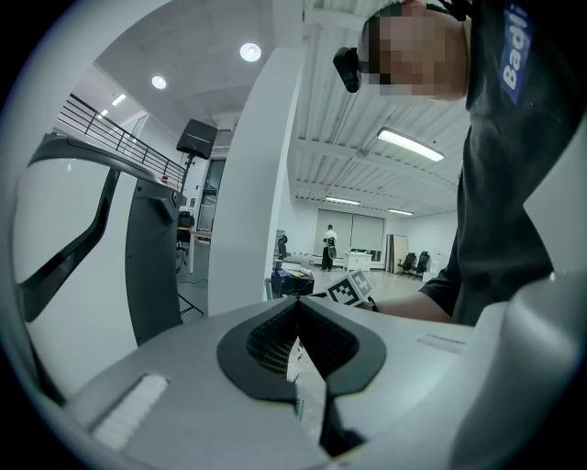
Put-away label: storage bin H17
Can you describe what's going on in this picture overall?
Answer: A fisheye view looks past a grey and black gripper into a bright, white indoor space with a large pillar. A person in a dark shirt leans in close on the right, with their face blurred out. Farther back there are office chairs, strip lights on the ceiling and another person standing.
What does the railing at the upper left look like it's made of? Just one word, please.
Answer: Metal
Out of pixel 304,173 and pixel 302,213, which one is the farther away?
Answer: Pixel 302,213
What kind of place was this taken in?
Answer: A bright, open office or workshop
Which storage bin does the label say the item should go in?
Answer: The label says it should go in bin H17.
Is pixel 171,226 in front of pixel 309,140, as seen from the camera? (yes/no)
Answer: Yes
Find the depth of the long strip light near 410,146.
Answer: 1.37 m
